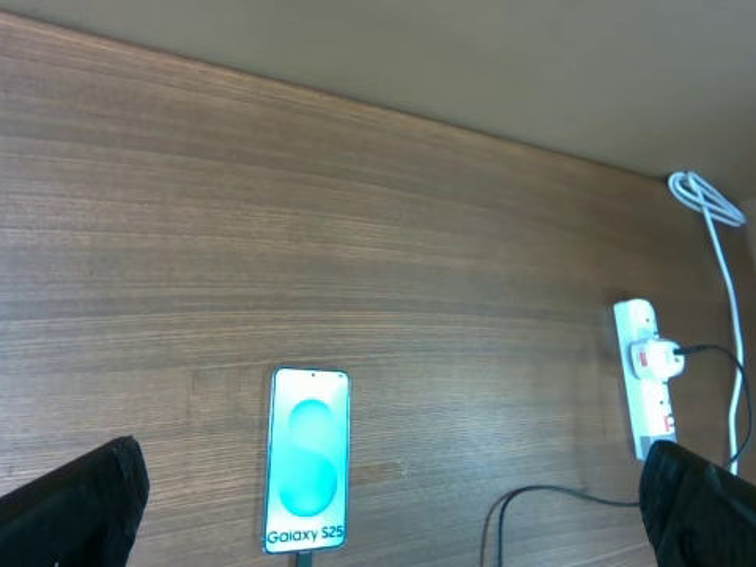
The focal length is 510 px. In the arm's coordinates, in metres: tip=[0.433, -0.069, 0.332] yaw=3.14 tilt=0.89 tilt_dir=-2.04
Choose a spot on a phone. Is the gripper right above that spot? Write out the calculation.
Phone: pixel (311, 392)
Going straight down, the gripper lands at: (176, 449)
Error right in the picture ≈ 0.102 m
Error up in the picture ≈ 0.047 m
Picture right, in the arm's axes = (cos(yaw), sin(yaw)) = (cos(3.14), sin(3.14)) = (-1.000, 0.002)
Picture up, in the arm's axes = (-sin(yaw), cos(yaw)) = (-0.002, -1.000)
Move = error right · picture right + error up · picture up = 0.102 · (-1.000, 0.002) + 0.047 · (-0.002, -1.000) = (-0.102, -0.047) m
Goal = tip + move = (0.433, -0.069) + (-0.102, -0.047) = (0.331, -0.116) m
Distance to move = √((-0.102)² + (-0.047)²) = 0.112 m
Lined up (within 0.02 m)? 0.112 ≥ 0.02, so no
